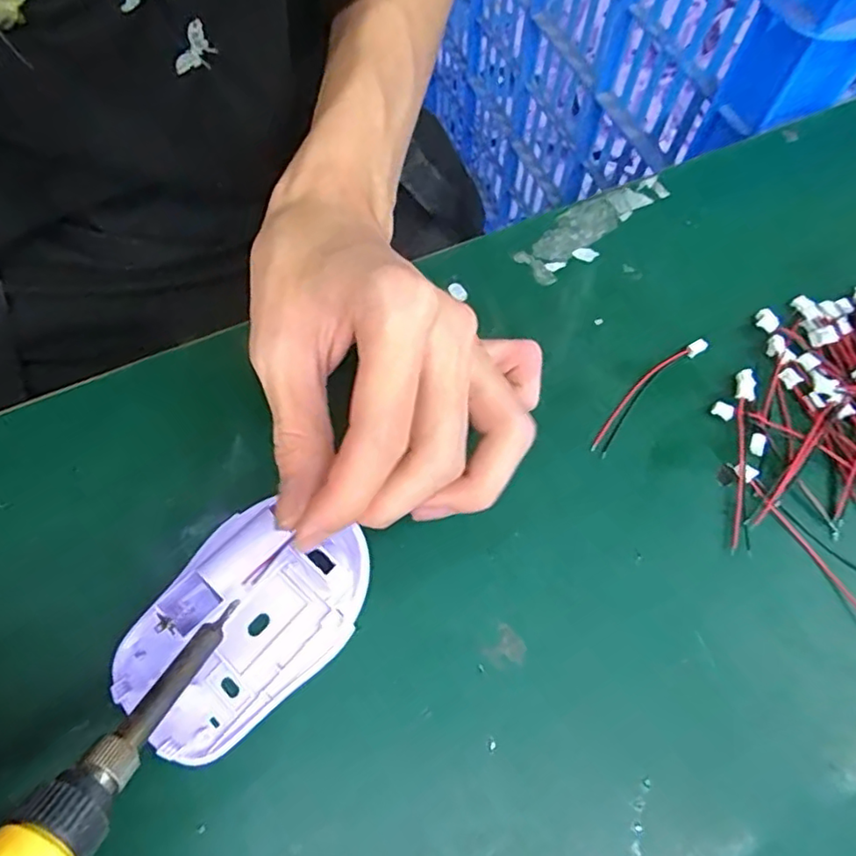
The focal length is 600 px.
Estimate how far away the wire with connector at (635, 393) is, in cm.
24.9
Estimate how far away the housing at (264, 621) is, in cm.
21.0
